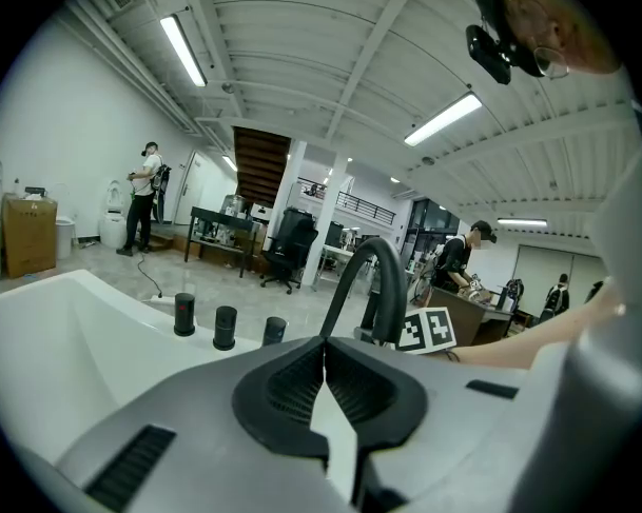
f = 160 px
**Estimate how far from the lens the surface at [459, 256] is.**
around 1.38 m

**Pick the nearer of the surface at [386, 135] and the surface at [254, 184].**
the surface at [386, 135]

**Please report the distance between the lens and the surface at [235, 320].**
around 0.30 m

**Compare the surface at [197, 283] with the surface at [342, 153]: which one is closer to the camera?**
the surface at [197, 283]

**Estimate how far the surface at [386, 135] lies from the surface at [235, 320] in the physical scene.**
around 3.25 m

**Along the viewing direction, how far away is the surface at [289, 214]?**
around 3.03 m

